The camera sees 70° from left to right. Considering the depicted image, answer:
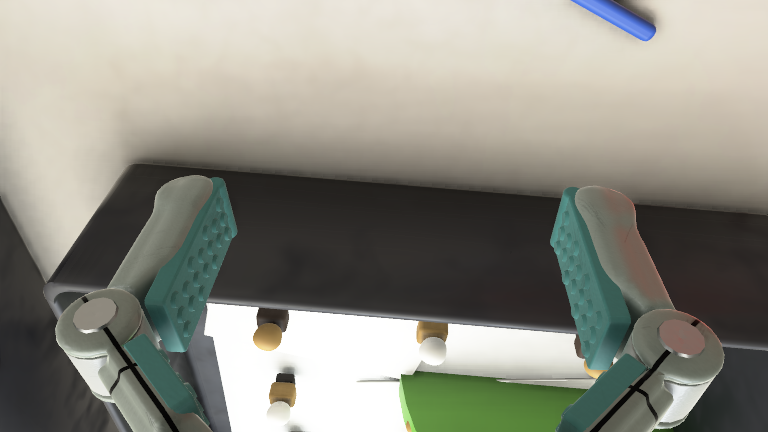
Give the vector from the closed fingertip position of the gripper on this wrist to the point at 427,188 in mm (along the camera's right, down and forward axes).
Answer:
(29, -18, 274)

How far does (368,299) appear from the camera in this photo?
12.44 inches

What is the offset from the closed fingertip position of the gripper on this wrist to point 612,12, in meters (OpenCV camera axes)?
(0.122, -0.109, 0.180)

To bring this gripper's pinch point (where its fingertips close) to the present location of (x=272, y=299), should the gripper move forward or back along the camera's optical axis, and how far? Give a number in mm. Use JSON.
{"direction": "forward", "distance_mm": 192}

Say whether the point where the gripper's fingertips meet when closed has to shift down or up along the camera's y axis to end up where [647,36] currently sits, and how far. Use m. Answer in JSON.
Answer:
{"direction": "up", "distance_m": 0.098}

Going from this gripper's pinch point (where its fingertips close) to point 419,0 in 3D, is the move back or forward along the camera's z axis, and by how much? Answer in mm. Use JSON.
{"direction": "forward", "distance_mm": 192}

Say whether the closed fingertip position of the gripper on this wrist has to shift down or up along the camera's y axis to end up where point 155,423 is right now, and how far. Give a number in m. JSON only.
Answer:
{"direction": "down", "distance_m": 0.031}

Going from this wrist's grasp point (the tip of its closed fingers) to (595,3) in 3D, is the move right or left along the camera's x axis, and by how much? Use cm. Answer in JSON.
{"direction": "right", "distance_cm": 11.2}

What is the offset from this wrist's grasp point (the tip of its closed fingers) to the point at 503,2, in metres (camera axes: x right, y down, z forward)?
(0.065, -0.118, 0.190)

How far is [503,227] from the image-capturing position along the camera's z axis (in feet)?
1.206

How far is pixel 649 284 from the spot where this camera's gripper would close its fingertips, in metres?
0.053

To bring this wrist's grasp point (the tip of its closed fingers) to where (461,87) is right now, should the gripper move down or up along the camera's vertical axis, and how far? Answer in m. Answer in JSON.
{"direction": "up", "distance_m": 0.079}

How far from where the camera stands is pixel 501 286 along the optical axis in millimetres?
329

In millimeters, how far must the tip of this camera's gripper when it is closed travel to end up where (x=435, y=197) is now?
269

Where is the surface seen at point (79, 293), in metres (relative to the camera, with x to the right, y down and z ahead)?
(-0.191, 0.049, 0.346)

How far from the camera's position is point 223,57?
0.343 meters

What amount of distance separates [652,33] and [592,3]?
4.0 centimetres

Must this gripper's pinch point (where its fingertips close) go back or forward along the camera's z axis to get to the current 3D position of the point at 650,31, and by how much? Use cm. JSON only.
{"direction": "forward", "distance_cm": 18.6}
